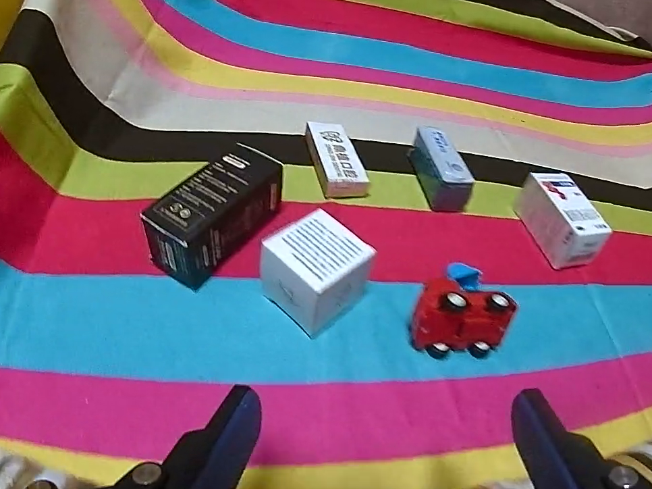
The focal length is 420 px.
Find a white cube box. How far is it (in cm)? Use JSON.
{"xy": [316, 268], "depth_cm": 19.1}
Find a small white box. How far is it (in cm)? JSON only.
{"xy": [337, 158], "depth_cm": 28.7}
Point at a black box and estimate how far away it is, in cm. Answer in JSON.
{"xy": [212, 215], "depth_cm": 19.8}
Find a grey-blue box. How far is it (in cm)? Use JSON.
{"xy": [441, 176], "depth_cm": 28.2}
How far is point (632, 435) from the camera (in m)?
0.218
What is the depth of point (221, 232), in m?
0.208
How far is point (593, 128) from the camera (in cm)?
50.2
